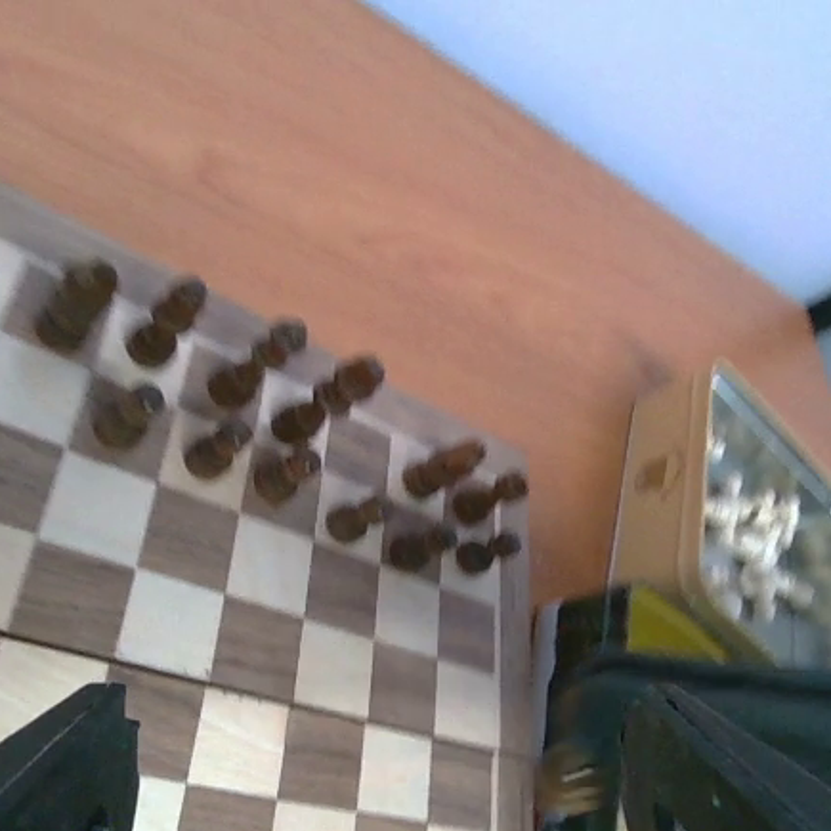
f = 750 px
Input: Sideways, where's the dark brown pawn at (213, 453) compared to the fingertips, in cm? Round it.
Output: Should be 5 cm to the left.
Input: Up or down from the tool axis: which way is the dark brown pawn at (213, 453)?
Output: It's down.
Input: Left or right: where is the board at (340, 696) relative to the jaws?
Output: Hmm, left.
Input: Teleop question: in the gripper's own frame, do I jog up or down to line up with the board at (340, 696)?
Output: Move down.
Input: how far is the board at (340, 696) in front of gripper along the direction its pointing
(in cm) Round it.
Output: Approx. 13 cm.
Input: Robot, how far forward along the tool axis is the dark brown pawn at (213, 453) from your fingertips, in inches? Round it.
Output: The dark brown pawn at (213, 453): 6 in.
